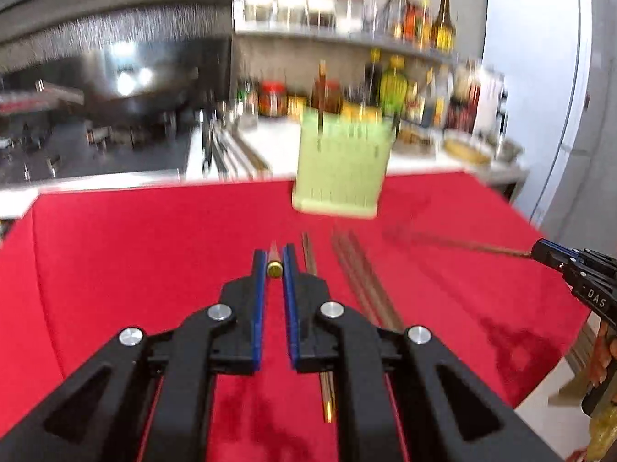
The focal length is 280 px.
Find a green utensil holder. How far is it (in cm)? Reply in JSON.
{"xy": [341, 167], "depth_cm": 39.7}
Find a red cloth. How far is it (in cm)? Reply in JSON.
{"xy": [89, 265], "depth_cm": 29.7}
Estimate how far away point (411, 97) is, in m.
0.880
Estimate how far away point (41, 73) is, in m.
0.644
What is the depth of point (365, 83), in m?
0.868
